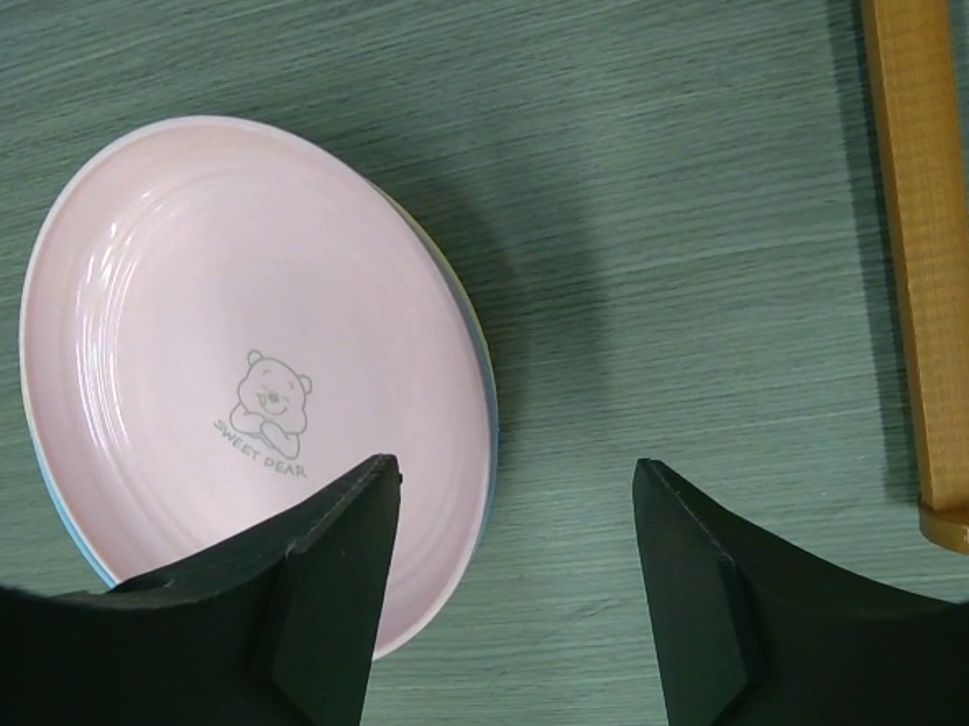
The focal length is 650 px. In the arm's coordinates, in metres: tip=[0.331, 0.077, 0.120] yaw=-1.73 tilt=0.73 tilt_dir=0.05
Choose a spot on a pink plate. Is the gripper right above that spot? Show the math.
Pink plate: pixel (243, 327)
Going straight down, the gripper lands at: (567, 397)
Gap right in the image ≈ -0.129 m
Gap up in the image ≈ 0.026 m
Image right, in the arm's axes = (cos(yaw), sin(yaw)) = (cos(-1.73), sin(-1.73)) = (-0.159, -0.987)
Image up, in the arm's axes = (-sin(yaw), cos(yaw)) = (0.987, -0.159)
Move = gap right * image right + gap up * image up = -0.129 * (-0.159, -0.987) + 0.026 * (0.987, -0.159) = (0.046, 0.123) m
New position = tip + move = (0.331, 0.077) + (0.046, 0.123) = (0.377, 0.200) m
Distance to move = sqrt(0.046^2 + 0.123^2) = 0.131 m
Lined up (within 0.02 m)? 0.131 >= 0.02, so no
